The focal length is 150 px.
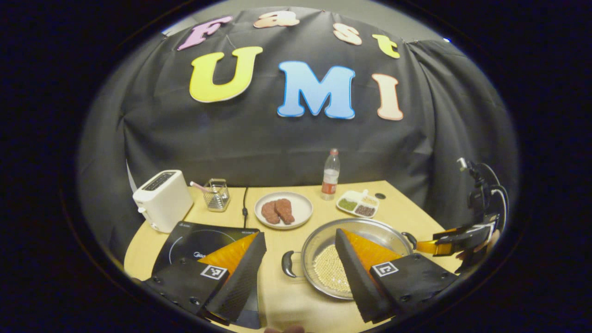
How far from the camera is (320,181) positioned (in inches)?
28.35

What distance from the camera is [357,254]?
9.1 cm

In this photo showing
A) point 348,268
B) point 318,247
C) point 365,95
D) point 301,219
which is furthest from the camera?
point 365,95

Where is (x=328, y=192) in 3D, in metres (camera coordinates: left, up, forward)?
(-0.130, -0.112, 0.572)

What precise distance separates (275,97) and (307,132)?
217 millimetres

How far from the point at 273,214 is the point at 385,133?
2.228ft

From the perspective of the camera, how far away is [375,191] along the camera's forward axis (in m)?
0.625

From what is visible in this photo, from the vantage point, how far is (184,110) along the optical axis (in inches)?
19.31

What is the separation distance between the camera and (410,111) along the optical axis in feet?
1.947

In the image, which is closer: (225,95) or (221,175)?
(225,95)

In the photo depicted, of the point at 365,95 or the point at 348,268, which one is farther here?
the point at 365,95

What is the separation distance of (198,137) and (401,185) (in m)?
1.169

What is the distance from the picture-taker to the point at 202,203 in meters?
0.555

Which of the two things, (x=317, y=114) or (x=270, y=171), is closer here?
(x=317, y=114)

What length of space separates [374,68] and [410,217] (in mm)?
834

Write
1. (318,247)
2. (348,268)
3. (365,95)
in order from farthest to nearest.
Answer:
1. (365,95)
2. (318,247)
3. (348,268)

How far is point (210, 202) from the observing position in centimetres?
51.5

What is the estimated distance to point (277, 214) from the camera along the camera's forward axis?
49.7 cm

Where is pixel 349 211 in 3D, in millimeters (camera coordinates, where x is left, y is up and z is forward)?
(-195, -179, 493)

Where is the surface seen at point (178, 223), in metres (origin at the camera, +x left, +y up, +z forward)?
(0.399, -0.215, 0.348)

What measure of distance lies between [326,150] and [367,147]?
0.699 ft

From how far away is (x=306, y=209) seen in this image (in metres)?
0.534

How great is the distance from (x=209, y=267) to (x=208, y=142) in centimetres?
64.9
